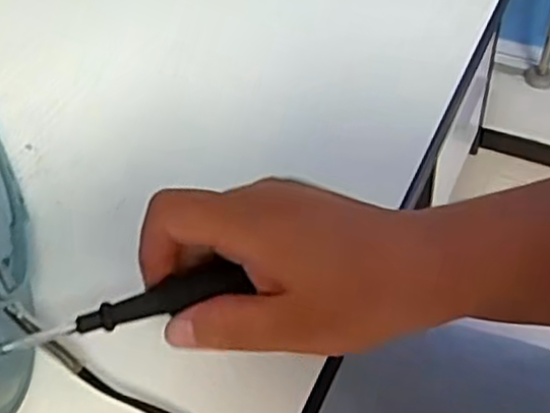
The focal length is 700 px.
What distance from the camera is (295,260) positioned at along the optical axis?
0.859ft

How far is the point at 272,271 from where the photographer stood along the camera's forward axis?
26.2cm

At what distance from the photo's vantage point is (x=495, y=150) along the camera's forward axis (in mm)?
1462

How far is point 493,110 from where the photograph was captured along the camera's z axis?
1406mm

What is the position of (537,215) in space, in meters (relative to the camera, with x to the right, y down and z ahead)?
(0.118, 0.004, 0.312)

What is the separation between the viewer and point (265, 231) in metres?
0.27

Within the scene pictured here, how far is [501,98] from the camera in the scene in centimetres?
138.2

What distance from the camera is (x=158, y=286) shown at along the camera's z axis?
290 millimetres

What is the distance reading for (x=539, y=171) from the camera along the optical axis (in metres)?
1.50

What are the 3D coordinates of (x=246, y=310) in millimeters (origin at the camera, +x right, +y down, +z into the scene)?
(-10, 38, 270)

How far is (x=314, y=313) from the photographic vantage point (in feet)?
0.87
